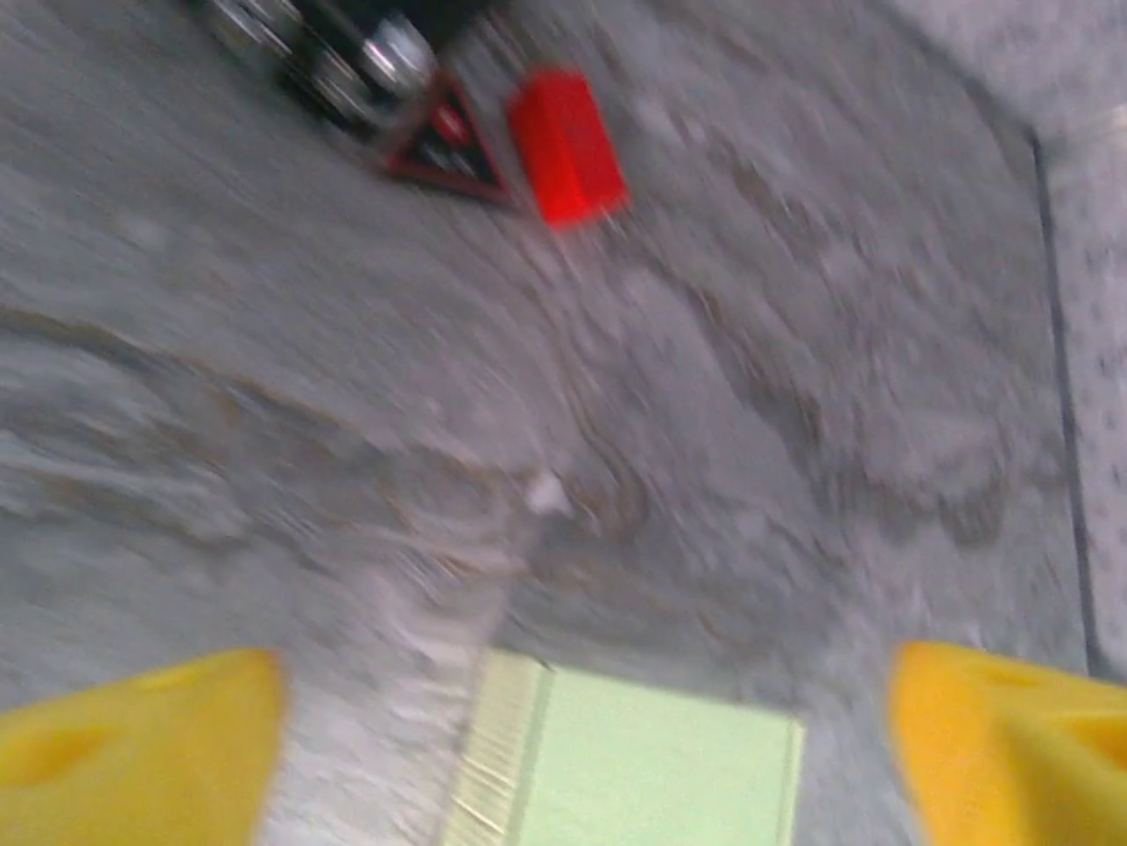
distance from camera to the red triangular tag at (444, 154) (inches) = 11
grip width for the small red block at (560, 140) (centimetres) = 4
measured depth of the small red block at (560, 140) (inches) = 12
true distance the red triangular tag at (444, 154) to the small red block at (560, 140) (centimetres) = 5
